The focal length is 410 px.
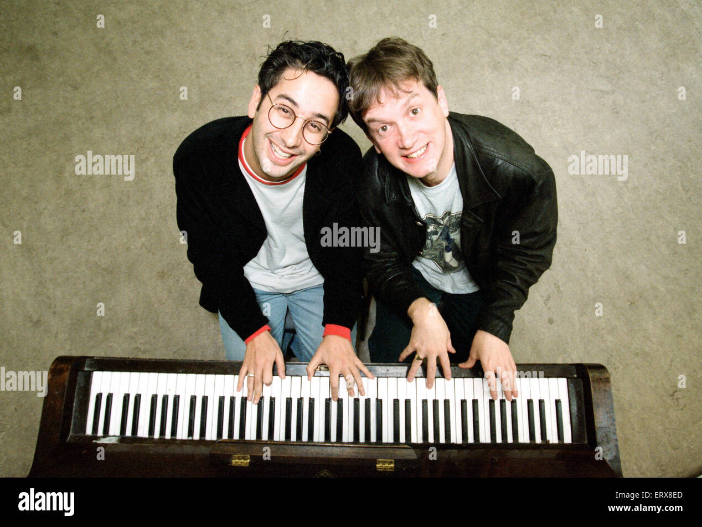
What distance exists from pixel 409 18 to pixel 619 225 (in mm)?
1703

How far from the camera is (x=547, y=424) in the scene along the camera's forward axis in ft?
4.19

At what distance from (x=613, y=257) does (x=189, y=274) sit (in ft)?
7.65

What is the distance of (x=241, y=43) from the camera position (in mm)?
2441

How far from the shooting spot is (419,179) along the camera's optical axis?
1.47 metres

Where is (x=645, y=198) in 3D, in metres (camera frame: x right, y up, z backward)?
(1.64, 0.36, -2.29)

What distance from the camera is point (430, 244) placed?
1.63m

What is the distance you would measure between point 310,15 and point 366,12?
33cm

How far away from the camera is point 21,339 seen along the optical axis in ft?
7.19

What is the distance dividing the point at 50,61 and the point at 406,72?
2.35m

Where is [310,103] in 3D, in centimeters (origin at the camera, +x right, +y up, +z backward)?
(-13, 51, -132)

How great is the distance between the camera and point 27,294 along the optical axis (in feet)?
7.30

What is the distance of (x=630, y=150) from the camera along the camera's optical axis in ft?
7.65

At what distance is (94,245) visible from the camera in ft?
7.39

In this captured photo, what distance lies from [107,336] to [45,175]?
989 millimetres

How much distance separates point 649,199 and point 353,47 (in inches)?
74.3

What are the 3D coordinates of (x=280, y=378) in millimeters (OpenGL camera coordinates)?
(-223, -365, -1310)

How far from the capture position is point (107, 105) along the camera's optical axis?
93.9 inches

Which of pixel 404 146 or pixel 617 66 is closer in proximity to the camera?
pixel 404 146

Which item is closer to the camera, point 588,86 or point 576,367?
point 576,367
